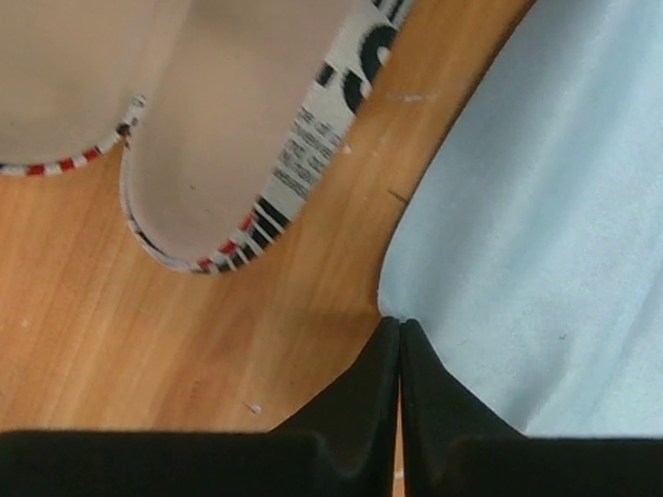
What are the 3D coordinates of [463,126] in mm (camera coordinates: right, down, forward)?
(32, -29, 144)

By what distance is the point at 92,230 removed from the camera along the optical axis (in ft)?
0.518

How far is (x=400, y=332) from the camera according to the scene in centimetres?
12.9

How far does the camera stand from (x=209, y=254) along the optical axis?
0.107 metres

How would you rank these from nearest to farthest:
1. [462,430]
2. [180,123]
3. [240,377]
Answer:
[462,430]
[180,123]
[240,377]

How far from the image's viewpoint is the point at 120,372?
0.528 ft

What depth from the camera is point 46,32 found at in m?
0.140

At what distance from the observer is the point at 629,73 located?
140 millimetres

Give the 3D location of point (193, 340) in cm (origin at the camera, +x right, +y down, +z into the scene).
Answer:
(-3.4, 2.3, 15.8)

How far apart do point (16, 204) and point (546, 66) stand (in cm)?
13.2

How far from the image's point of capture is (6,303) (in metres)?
0.162

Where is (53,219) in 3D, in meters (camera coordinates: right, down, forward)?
(-0.067, -0.007, 0.159)

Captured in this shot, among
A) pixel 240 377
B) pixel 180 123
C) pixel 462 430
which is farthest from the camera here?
pixel 240 377

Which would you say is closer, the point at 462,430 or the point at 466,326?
the point at 462,430

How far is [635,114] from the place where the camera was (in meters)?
0.141

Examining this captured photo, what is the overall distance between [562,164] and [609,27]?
0.109 ft

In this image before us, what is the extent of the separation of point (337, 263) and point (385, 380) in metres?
0.055

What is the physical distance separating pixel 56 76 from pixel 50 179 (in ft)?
0.089

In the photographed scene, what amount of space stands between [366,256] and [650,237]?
0.230 feet

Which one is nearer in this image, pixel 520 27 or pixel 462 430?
pixel 462 430

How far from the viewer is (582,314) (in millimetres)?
147

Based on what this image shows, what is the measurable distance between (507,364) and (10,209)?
5.05 inches

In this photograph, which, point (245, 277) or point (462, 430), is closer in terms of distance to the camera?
point (462, 430)
